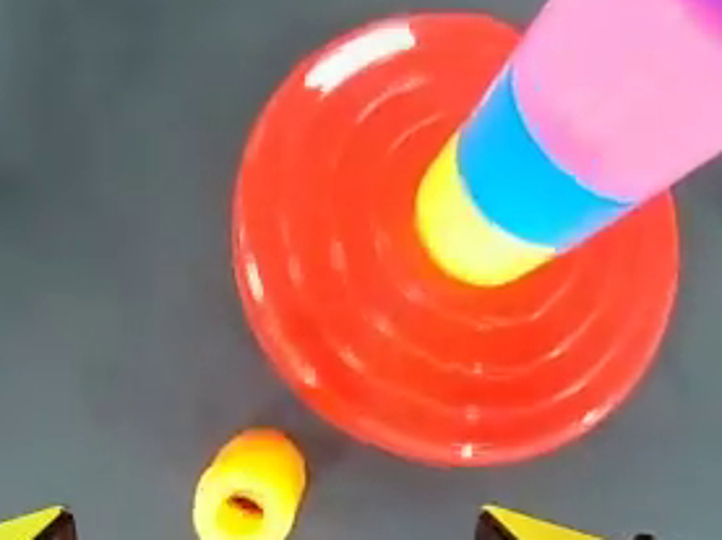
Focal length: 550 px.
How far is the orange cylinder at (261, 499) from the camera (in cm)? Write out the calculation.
True size: about 2.8 cm
Edges: (201, 479), (298, 512)
Size in the image = sqrt((298 - 201)^2 + (512 - 479)^2) = 102 px
Depth = focal length * true size / size in the image = 550 * 2.8 / 102 = 15.1 cm
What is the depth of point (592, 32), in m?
0.061
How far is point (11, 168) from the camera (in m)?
0.207
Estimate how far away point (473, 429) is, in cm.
17.1
